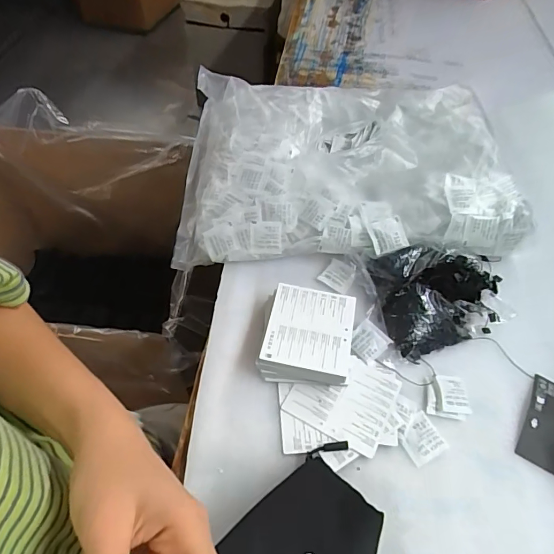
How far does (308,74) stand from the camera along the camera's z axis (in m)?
0.887

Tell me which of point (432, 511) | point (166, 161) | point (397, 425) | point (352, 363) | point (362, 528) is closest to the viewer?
point (362, 528)

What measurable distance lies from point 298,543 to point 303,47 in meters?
1.000

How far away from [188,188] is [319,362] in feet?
1.141

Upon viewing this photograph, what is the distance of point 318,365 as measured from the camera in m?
0.418

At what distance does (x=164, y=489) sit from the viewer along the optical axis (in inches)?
8.30

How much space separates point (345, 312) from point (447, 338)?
0.120 m

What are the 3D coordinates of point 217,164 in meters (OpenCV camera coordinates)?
(-0.084, -0.160, 0.583)

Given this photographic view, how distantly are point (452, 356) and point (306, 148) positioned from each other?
336mm

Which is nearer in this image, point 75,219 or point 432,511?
point 432,511

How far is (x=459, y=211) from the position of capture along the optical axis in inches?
20.55

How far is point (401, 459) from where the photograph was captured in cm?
40.3

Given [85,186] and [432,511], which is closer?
[432,511]

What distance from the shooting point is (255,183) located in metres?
0.540

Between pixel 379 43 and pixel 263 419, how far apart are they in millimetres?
954

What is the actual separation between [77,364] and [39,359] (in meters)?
0.025

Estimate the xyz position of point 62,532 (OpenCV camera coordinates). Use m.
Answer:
(-0.123, 0.147, 0.238)

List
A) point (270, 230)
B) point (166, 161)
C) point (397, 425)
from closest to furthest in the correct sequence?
point (397, 425), point (270, 230), point (166, 161)

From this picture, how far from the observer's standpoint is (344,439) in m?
0.410

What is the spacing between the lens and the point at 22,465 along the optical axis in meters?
0.218

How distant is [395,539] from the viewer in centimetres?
36.3

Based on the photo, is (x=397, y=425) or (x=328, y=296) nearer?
(x=397, y=425)

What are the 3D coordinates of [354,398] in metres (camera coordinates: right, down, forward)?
(0.081, 0.128, 0.437)
